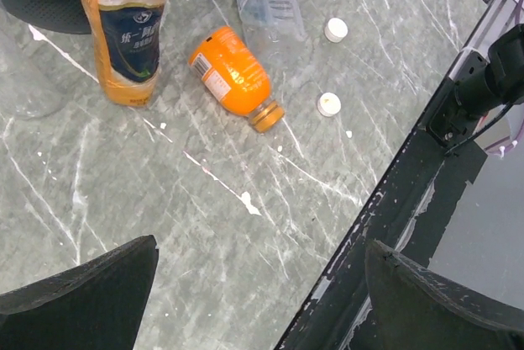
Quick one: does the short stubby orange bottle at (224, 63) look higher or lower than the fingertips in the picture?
Higher
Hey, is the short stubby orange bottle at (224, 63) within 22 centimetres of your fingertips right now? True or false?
False
